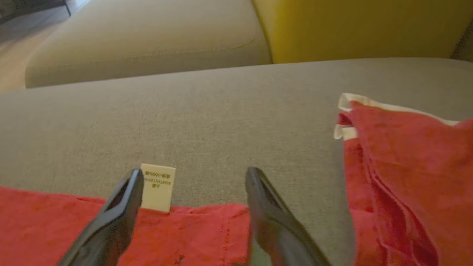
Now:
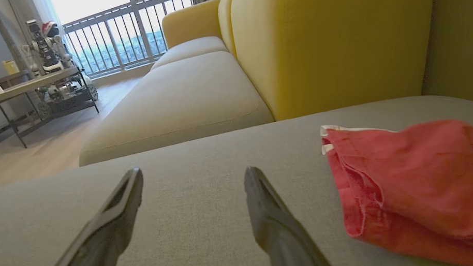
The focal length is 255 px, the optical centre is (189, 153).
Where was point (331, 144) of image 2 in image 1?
[355, 130]
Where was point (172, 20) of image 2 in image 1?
out of view
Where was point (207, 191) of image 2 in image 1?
[161, 165]
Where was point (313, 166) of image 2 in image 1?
[315, 149]
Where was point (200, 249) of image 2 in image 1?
[130, 264]
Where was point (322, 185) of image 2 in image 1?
[323, 185]
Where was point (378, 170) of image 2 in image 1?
[426, 197]
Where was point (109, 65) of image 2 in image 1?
out of view
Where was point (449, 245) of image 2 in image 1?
out of view
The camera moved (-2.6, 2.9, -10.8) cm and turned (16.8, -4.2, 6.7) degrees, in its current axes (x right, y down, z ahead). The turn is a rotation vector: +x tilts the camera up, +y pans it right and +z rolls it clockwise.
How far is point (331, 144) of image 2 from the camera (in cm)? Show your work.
In image 1: (355, 130)
Lens distortion: small
Without the rotation = (355, 130) rotated by (-16.8, 4.2, -6.7) degrees = (384, 184)
Shift in x = 384 - 331 = 53 px
Pixels from centre = 384 - 189 = 195 px
Depth = (focal length * move right - pixels from centre * move ahead) / shift = (255 * (-2.6) - 195 * (-10.8)) / 53 = (-663 - (-2106)) / 53 = 1443 / 53 = 27.2 cm
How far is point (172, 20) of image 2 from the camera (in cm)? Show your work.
In image 1: out of view, so can't triangulate
Estimated depth ≈ 273.2 cm
